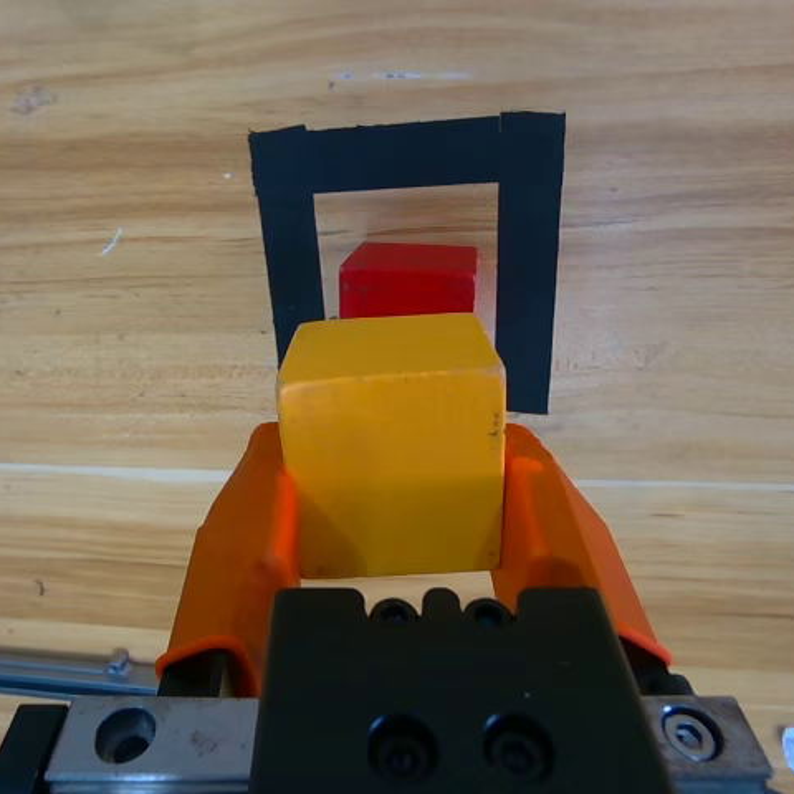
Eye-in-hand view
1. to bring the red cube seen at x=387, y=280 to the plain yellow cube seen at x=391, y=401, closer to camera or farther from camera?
Closer
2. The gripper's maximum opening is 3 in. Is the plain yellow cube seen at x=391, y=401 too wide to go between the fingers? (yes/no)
No
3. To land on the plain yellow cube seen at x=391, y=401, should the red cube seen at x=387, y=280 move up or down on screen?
Down
